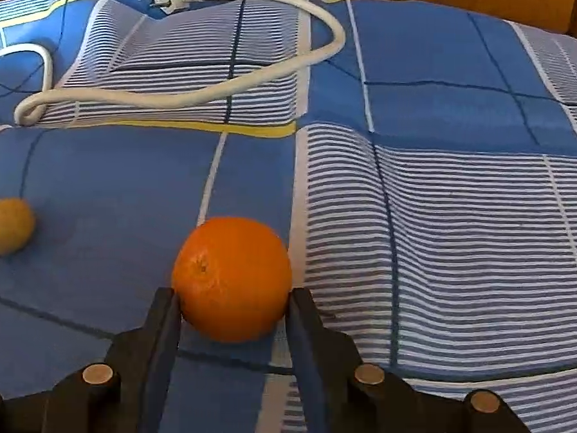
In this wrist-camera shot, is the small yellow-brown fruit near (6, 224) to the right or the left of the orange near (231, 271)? left
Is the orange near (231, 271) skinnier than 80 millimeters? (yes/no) Yes
